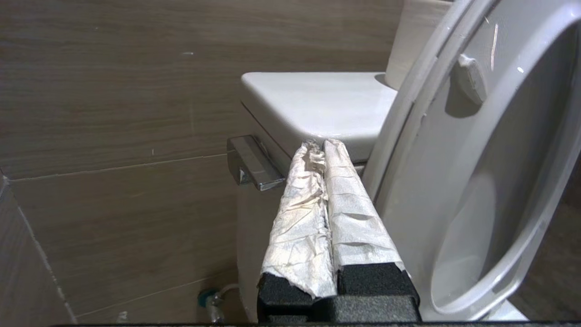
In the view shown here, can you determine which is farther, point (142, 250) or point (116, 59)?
point (142, 250)

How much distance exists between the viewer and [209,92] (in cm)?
45.1

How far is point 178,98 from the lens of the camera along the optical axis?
0.434 meters

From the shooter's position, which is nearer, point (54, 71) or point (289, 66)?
point (54, 71)

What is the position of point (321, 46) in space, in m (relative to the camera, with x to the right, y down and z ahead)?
(0.049, -0.204, 0.500)

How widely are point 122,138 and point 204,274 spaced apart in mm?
367

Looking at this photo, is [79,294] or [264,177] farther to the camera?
[79,294]

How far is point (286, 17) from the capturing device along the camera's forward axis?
45.0cm

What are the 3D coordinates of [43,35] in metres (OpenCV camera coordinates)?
(-0.279, -0.146, 0.327)

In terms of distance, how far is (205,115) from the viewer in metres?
0.467

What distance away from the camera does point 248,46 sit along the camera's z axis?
1.462 ft

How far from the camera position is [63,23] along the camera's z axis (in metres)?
0.330

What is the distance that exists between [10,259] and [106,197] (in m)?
0.137

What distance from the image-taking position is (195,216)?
22.07 inches

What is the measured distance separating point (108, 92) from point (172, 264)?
36.4 cm

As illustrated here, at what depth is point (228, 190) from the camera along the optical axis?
563mm

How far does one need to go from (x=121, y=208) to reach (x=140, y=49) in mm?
255

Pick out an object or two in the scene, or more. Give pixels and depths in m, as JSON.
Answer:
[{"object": "chrome flush lever", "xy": [252, 164], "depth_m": 0.240}]
